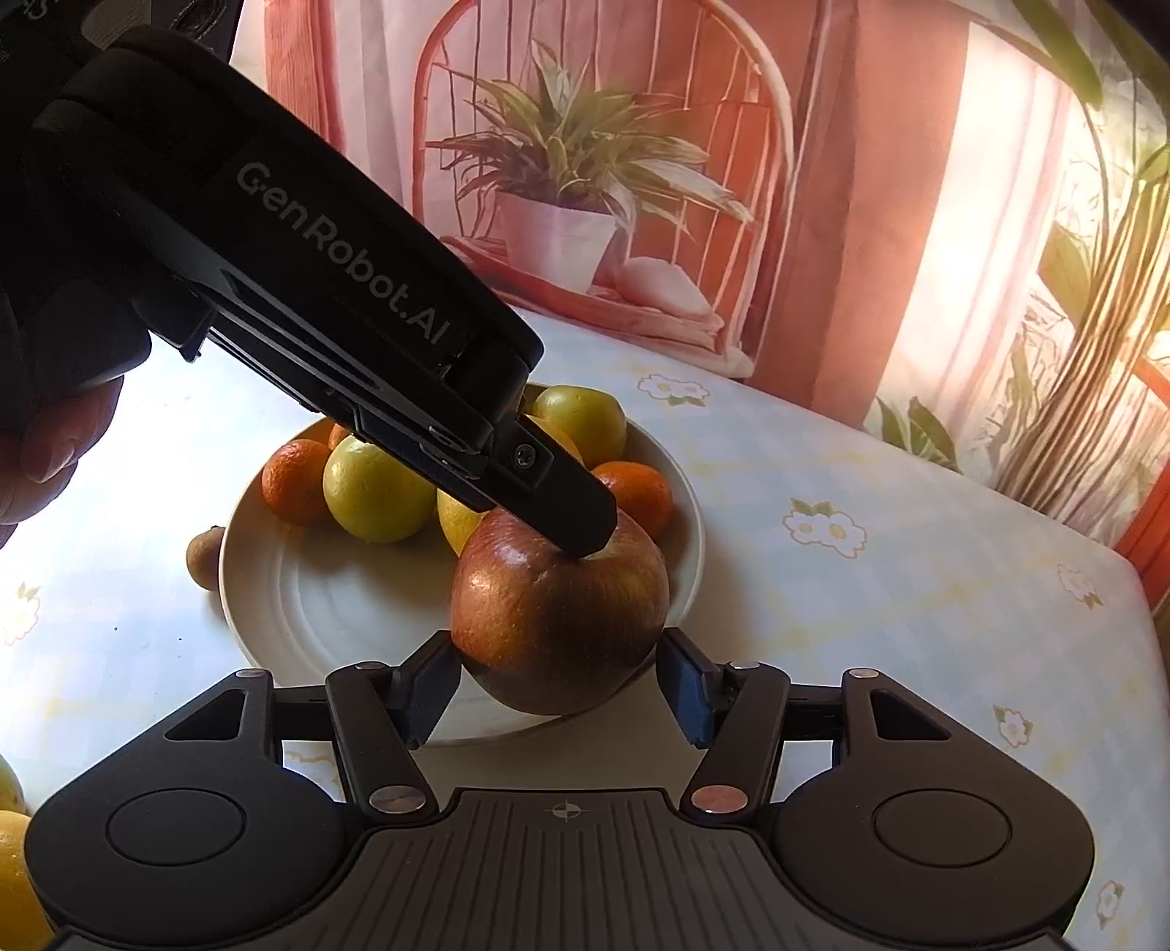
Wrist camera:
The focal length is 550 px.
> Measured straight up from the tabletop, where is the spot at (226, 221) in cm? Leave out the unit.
16.3
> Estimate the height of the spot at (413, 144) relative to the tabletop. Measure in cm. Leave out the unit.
12.2
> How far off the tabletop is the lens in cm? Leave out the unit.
17.3
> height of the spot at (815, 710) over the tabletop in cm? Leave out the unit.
9.3
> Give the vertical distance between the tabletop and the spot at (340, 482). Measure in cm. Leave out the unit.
4.1
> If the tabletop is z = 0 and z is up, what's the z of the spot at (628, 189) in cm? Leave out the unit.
9.5
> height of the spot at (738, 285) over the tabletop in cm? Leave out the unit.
3.3
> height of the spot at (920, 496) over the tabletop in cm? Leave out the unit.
0.0
